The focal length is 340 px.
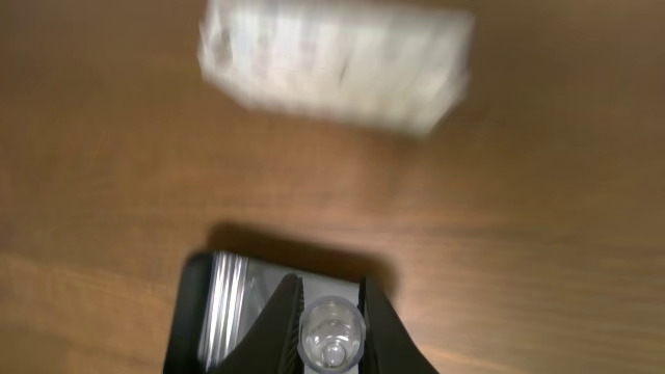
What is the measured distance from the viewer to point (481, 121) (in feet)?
1.050

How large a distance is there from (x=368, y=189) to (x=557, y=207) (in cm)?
17.2

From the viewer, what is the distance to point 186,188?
1.153ft

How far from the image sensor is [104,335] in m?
0.349

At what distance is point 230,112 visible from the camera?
35.1 centimetres

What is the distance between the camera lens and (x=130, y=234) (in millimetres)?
353

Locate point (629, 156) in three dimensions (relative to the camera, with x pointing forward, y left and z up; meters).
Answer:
(0.303, -0.268, 0.030)

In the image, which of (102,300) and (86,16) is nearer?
(102,300)

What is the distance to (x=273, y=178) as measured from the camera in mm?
341

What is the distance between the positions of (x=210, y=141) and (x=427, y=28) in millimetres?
245

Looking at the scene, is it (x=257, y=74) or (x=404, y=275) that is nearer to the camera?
(x=257, y=74)

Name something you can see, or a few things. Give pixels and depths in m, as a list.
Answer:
- tube (331,335): 0.070 m

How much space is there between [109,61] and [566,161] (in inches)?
18.78

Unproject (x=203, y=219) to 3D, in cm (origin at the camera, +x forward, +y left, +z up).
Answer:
(34.6, 13.0, -3.0)

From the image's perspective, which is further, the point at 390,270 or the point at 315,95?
the point at 390,270

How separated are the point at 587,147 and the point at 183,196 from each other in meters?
0.392

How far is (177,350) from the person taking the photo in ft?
0.991

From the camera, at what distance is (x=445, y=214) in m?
0.319
